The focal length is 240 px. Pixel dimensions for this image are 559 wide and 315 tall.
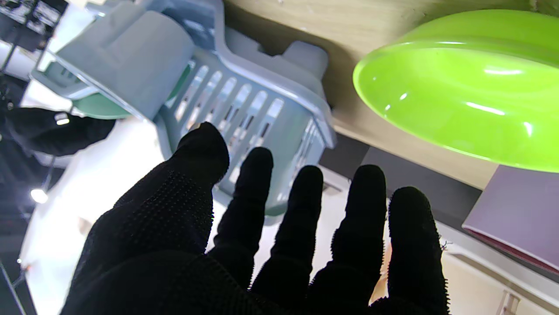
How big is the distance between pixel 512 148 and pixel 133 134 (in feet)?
3.556

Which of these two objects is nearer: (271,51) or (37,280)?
(271,51)

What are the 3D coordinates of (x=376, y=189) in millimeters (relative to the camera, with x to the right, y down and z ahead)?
(57, 15, 129)

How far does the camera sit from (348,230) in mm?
122

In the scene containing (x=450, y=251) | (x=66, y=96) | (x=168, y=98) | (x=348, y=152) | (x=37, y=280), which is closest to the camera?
(x=168, y=98)

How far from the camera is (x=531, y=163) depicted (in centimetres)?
16.5

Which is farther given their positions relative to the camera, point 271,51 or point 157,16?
point 271,51

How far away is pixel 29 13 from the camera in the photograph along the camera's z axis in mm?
2443

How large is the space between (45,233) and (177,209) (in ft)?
4.684

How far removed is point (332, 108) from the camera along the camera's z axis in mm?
439

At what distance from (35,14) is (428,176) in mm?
3831

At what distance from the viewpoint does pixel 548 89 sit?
0.152 metres

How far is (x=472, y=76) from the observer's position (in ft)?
0.576

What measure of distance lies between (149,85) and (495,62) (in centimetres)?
28.7

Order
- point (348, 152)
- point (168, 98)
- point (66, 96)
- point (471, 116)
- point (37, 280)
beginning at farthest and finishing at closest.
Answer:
point (37, 280) → point (348, 152) → point (66, 96) → point (168, 98) → point (471, 116)

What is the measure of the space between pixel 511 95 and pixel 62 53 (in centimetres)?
39.0

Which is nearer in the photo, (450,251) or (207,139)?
(207,139)

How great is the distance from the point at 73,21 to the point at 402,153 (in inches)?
112.36

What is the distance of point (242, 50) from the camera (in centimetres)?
26.3

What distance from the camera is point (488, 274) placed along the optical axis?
0.425 m

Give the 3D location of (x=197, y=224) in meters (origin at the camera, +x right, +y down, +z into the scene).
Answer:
(-0.021, 0.018, 0.069)

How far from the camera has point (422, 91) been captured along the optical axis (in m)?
0.196

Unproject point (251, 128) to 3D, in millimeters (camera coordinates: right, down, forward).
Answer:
(-21, -35, 252)
